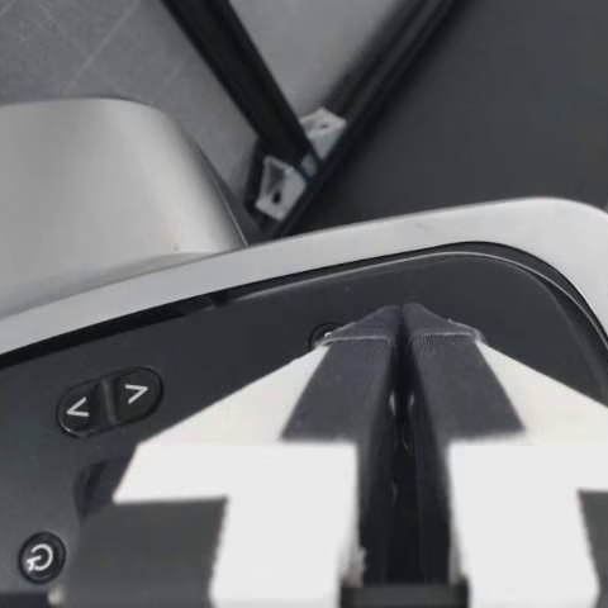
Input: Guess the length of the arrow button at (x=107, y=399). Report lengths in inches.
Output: Somewhere around 0.9 in.
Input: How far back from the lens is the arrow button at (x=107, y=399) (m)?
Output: Around 0.163 m.
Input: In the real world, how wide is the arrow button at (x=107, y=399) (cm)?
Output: 1.1 cm or so.
